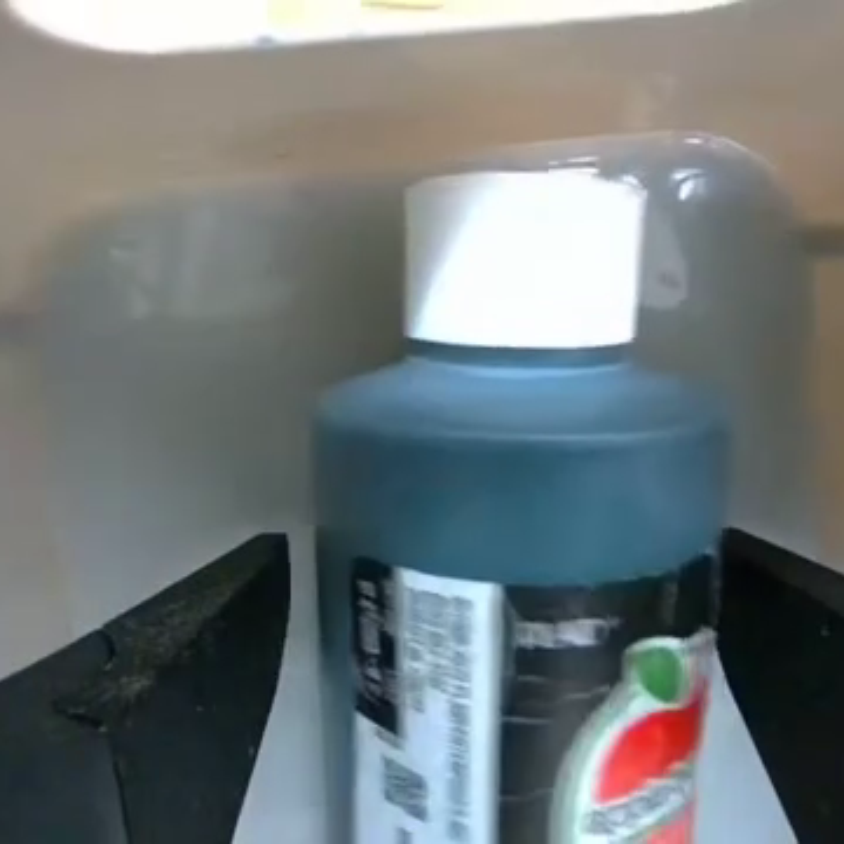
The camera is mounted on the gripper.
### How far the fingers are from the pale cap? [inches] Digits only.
1.9

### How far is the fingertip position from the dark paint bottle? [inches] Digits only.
1.3

